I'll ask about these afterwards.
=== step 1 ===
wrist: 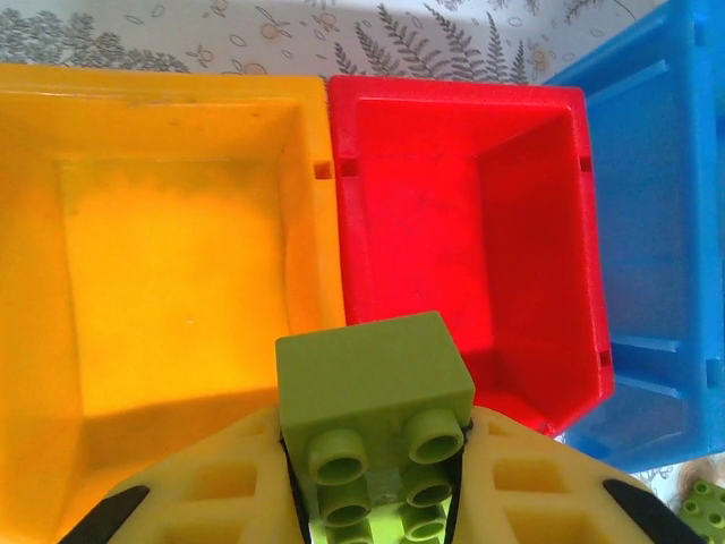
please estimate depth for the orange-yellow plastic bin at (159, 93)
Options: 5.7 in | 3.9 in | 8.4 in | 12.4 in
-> 5.7 in
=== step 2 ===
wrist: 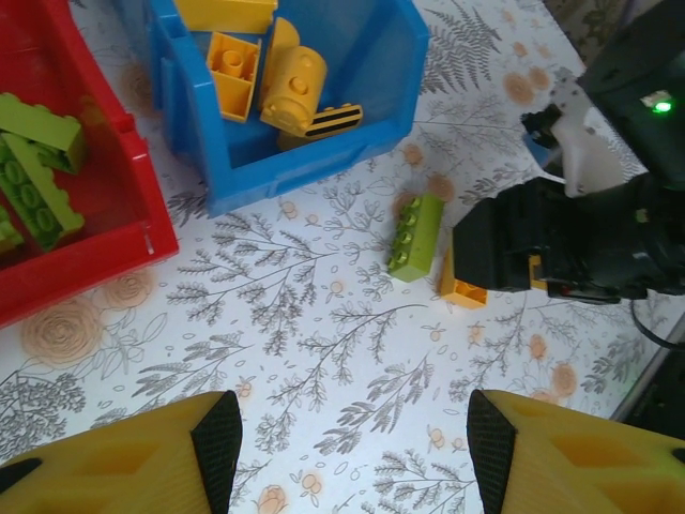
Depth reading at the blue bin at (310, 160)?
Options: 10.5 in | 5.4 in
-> 10.5 in
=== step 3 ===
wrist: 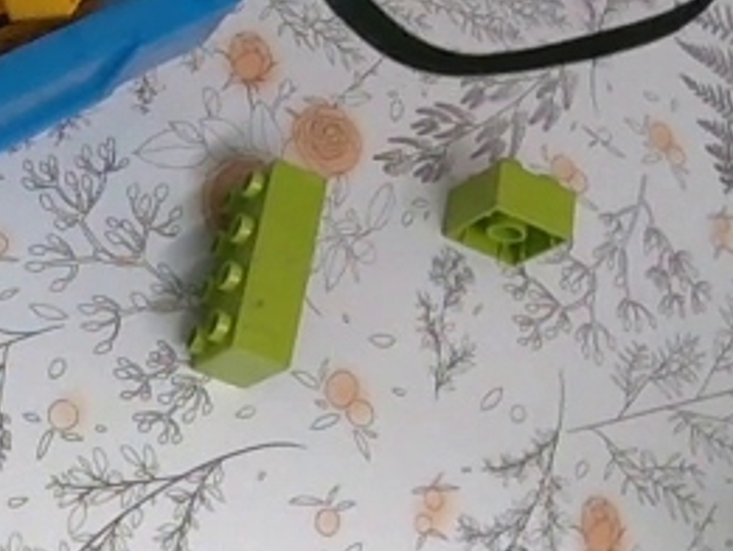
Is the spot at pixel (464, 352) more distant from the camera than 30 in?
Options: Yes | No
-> No
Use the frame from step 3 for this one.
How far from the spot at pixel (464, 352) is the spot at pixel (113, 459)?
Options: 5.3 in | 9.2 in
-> 5.3 in
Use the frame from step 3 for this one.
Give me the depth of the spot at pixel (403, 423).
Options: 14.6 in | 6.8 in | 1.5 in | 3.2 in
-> 14.6 in
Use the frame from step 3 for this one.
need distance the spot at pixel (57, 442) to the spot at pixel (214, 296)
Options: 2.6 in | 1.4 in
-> 2.6 in
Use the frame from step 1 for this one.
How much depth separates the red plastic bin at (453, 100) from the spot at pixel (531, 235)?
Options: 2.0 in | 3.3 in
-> 2.0 in
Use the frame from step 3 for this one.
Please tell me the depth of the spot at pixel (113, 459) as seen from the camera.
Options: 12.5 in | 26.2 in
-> 12.5 in
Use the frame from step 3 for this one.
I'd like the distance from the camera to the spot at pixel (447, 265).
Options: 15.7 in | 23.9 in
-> 15.7 in
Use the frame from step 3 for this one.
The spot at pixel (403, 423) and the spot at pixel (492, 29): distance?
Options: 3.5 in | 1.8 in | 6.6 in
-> 6.6 in
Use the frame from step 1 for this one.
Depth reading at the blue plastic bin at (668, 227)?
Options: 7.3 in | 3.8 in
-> 7.3 in
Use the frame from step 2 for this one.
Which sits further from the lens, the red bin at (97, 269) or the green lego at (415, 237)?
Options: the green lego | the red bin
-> the green lego
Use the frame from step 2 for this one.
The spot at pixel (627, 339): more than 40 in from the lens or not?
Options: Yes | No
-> No
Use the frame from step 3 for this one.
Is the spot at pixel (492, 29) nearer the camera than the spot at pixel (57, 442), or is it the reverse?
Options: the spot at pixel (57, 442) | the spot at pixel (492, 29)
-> the spot at pixel (57, 442)
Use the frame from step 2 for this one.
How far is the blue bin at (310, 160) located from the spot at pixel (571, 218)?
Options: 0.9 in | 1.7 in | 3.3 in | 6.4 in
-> 6.4 in
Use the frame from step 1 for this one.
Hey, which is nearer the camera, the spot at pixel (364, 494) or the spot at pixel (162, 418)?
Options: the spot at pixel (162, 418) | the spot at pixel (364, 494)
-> the spot at pixel (364, 494)
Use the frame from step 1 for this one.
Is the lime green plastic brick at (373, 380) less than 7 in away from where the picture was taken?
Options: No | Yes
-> Yes
